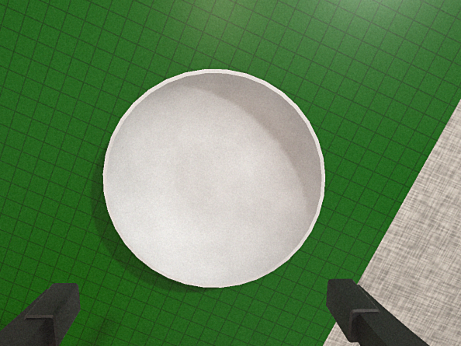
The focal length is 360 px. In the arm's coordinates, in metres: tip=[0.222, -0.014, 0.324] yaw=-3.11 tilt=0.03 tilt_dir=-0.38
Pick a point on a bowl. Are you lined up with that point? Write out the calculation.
Bowl: at (213, 178)
Going straight down, the gripper lands at: (210, 169)
Error right in the image: about 0.004 m
Error up in the image: about -0.008 m
Image right, in the arm's axes = (cos(yaw), sin(yaw)) = (cos(-3.11), sin(-3.11)) = (-1.000, -0.032)
Image up, in the arm's axes = (-sin(yaw), cos(yaw)) = (0.032, -1.000)
Move = error right * image right + error up * image up = 0.004 * (-1.000, -0.032) + (-0.008) * (0.032, -1.000) = (-0.004, 0.008) m
Target = tip + move = (0.222, -0.014) + (-0.004, 0.008) = (0.218, -0.006) m
Length of the move = sqrt((-0.004)^2 + 0.008^2) = 0.009 m
Lined up (within 0.02 m)? 0.009 < 0.02, so yes
